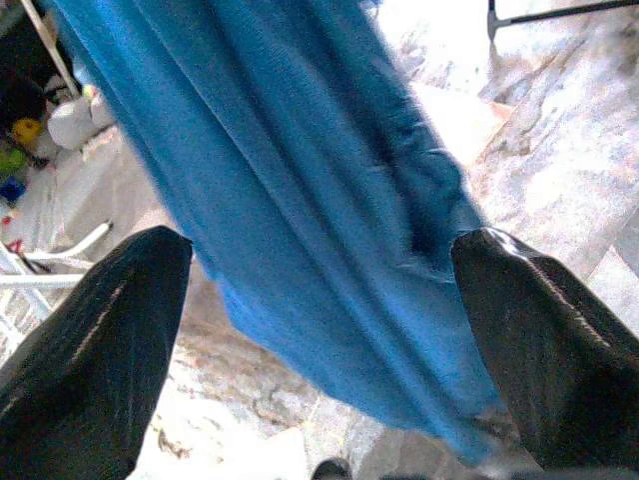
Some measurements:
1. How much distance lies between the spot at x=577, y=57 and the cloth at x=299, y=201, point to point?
42.1 inches
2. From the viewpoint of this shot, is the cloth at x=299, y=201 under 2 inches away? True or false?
false
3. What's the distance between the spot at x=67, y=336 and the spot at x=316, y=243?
3.7 inches
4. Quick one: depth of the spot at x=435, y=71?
43.2 inches
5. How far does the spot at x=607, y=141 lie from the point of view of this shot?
31.5 inches
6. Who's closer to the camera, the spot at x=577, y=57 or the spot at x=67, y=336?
the spot at x=67, y=336
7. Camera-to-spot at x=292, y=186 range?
5.3 inches
